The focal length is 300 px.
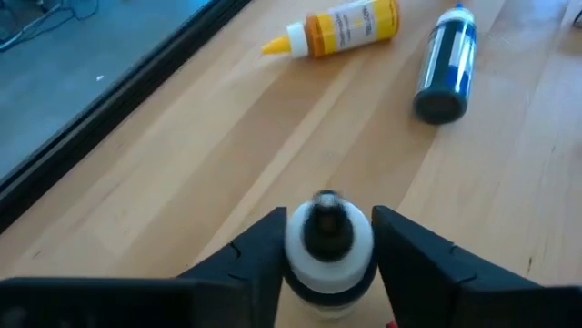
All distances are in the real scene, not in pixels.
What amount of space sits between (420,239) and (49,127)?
2.163m

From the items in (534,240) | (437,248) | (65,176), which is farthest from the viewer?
(65,176)

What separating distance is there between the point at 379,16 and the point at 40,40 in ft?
9.418

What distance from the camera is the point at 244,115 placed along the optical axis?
0.250 meters

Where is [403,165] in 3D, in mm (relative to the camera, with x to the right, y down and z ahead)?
(76, -1, 205)

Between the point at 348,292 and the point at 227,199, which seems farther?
the point at 227,199

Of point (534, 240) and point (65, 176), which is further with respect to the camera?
point (65, 176)

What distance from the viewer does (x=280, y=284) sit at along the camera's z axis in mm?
91

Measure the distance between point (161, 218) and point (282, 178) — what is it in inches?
3.60

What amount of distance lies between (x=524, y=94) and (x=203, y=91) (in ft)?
0.867

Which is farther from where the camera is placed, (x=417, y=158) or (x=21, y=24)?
(x=21, y=24)

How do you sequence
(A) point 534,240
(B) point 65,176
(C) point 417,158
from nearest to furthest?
(A) point 534,240 → (C) point 417,158 → (B) point 65,176

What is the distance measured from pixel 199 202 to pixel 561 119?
0.866ft

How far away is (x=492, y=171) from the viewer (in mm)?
193

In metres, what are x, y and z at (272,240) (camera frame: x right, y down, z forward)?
(-0.005, 0.019, 0.076)

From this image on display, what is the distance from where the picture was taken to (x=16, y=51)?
214.6cm

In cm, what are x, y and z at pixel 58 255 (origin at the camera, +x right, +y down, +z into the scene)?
(-16.7, 6.3, 20.7)

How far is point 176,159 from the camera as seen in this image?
0.773 feet

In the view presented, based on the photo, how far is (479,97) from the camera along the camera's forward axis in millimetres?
225

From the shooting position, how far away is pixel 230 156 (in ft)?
0.755

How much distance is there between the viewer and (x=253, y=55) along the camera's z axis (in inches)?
11.37

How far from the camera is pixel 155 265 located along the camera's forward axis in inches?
7.60

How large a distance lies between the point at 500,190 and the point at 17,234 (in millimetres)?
344
